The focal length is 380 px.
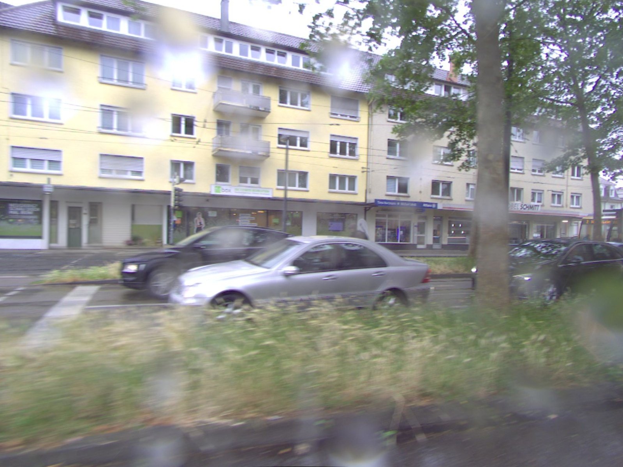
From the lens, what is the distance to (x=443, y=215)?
32.7 meters

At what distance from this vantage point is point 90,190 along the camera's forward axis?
2192 centimetres

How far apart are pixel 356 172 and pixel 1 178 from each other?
71.9ft

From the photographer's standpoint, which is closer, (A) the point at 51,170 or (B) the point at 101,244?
(A) the point at 51,170

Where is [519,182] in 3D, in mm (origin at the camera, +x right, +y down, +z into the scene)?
(19433, -4537, 36316)

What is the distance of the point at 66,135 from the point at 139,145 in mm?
3808

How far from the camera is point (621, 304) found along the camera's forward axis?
632cm

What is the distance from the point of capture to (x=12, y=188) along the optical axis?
20420 millimetres

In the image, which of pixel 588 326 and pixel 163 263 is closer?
pixel 588 326

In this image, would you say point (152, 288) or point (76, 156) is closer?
point (152, 288)

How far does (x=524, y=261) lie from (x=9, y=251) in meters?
21.4

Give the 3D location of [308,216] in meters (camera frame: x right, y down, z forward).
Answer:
(-0.17, -1.18, 27.60)

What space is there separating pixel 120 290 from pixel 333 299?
5.11 m

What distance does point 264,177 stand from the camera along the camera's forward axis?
26178 mm

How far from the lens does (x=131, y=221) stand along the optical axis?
22.9m

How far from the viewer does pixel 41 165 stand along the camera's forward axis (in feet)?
69.0

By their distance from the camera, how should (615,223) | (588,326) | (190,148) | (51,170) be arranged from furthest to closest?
(190,148) → (615,223) → (51,170) → (588,326)

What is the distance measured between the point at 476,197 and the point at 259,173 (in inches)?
865

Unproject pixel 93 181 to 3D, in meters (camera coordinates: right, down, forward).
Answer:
(-12.65, -2.87, 22.00)

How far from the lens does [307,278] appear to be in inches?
228

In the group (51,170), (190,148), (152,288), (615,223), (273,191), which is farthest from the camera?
(273,191)

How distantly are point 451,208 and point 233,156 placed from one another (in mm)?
18966

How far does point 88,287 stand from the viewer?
31.5 ft
